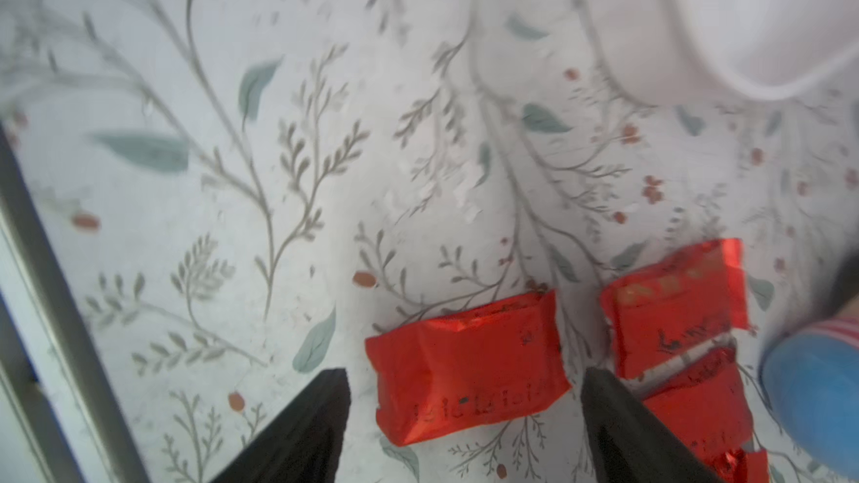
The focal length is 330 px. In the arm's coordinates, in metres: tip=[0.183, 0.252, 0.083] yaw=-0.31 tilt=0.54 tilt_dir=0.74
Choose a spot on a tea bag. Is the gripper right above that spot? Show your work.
Tea bag: pixel (456, 352)
Where the gripper would land: (430, 320)
Gap right in the picture ≈ 0.012 m
Gap up in the picture ≈ -0.015 m
Picture right, in the arm's axes = (cos(yaw), sin(yaw)) = (cos(-0.31), sin(-0.31)) = (0.952, -0.305)
Picture up, in the arm's axes = (-sin(yaw), cos(yaw)) = (0.305, 0.952)
Move = gap right × picture right + gap up × picture up = 0.012 × (0.952, -0.305) + (-0.015) × (0.305, 0.952) = (0.007, -0.018) m
Target = tip + move = (0.183, 0.252) + (0.007, -0.018) = (0.190, 0.234) m
Distance to move = √(0.007² + (-0.018)²) = 0.019 m
Lined up (within 0.02 m)? 0.019 < 0.02, so yes
